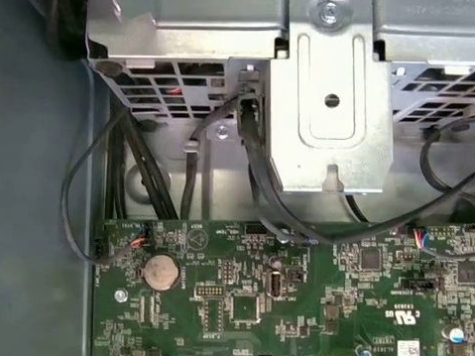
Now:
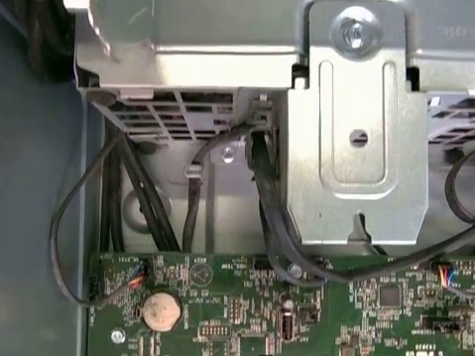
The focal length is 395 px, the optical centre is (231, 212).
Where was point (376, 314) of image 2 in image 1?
[358, 276]
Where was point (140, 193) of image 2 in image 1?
[141, 166]
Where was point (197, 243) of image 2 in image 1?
[194, 213]
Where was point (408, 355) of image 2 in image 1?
[387, 314]
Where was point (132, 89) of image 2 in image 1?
[136, 59]
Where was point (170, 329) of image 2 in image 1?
[168, 288]
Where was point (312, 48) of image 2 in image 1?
[292, 23]
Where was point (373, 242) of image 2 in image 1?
[345, 190]
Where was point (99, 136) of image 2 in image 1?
[104, 114]
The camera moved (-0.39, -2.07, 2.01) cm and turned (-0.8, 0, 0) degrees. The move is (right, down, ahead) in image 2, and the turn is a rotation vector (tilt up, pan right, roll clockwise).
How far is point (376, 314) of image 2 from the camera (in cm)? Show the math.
Match in image 1: (358, 276)
Lens distortion: small
Corrected for the turn = (358, 276) rotated by (0.8, 0, 0) degrees = (358, 270)
Parallax in y = 270 - 314 = -44 px
Pixels from centre = 270 - 212 = 58 px
Depth = (focal length × move down - pixels from centre × move ahead) / parallax = (395 × (-2.07) - 58 × 2.01) / (-44) = (-817.65 - 116.58) / (-44) = -934.23 / (-44) = 21.2 cm
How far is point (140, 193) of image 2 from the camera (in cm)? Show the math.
Match in image 1: (141, 166)
Lens distortion: small
Corrected for the turn = (141, 166) rotated by (0.8, 0, 0) degrees = (141, 160)
Parallax in y = 160 - 193 = -33 px
Pixels from centre = 160 - 212 = -52 px
Depth = (focal length × move down - pixels from centre × move ahead) / parallax = (395 × (-2.07) - (-52) × 2.01) / (-33) = (-817.65 - (-104.52)) / (-33) = -713.13 / (-33) = 21.6 cm
